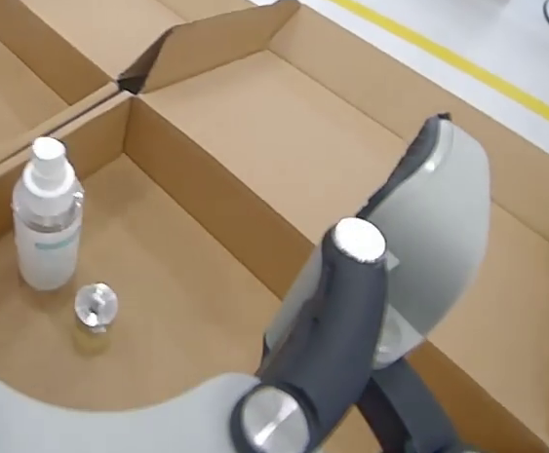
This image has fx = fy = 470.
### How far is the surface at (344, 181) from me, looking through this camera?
37.4 cm.

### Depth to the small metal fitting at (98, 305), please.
26.6 cm.

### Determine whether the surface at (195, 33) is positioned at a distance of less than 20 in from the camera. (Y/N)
Y.

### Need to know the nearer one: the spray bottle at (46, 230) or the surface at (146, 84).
The spray bottle at (46, 230).

